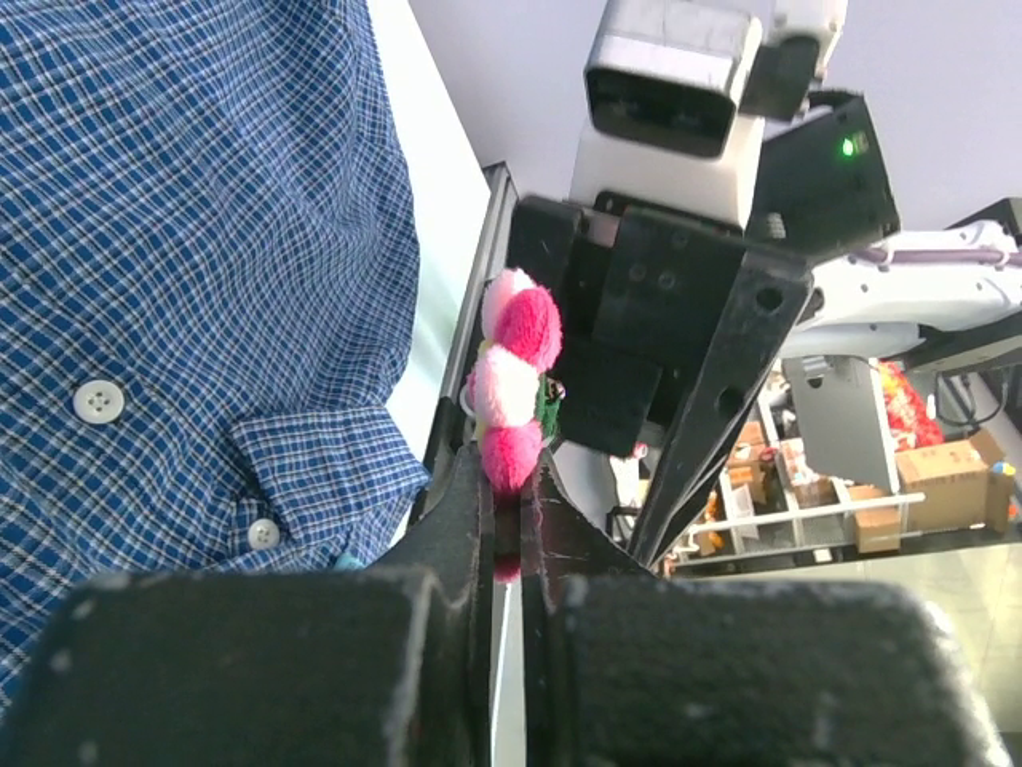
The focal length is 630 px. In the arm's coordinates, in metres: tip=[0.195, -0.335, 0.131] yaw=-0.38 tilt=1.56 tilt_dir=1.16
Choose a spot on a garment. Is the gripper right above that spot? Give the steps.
Garment: at (211, 248)
Where the gripper would land: (130, 544)
Error right in the picture ≈ -0.022 m (measured in the arm's xy plane; from this camera angle, the point appears right of the landing spot)
Error up in the picture ≈ 0.106 m
Picture right, in the arm's axes = (cos(yaw), sin(yaw)) = (cos(-0.38), sin(-0.38)) = (0.929, -0.371)
Picture up, in the arm's axes = (-sin(yaw), cos(yaw)) = (0.371, 0.929)
Move = error right · picture right + error up · picture up = -0.022 · (0.929, -0.371) + 0.106 · (0.371, 0.929) = (0.019, 0.107) m
New position = tip + move = (0.195, -0.335) + (0.019, 0.107) = (0.214, -0.228) m
Length of the move = √(0.019² + 0.107²) = 0.109 m
Lined up (within 0.02 m)? 0.109 ≥ 0.02, so no
